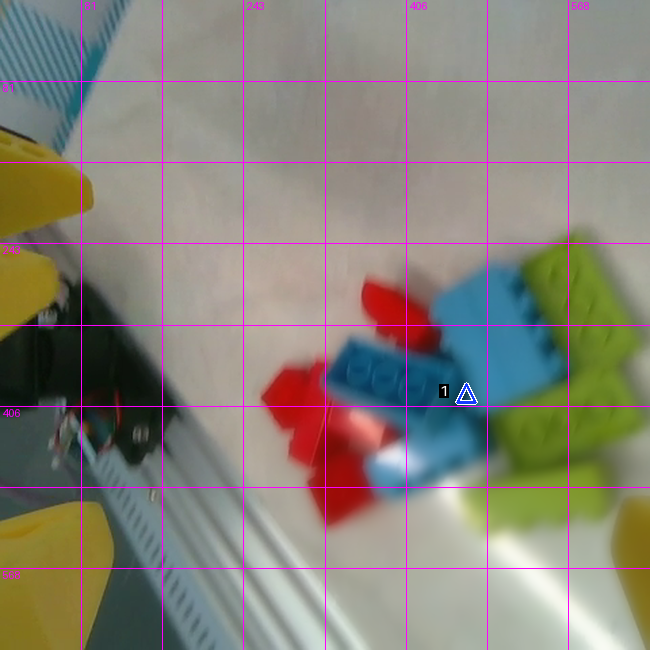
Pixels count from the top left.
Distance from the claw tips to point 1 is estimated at 18 cm.
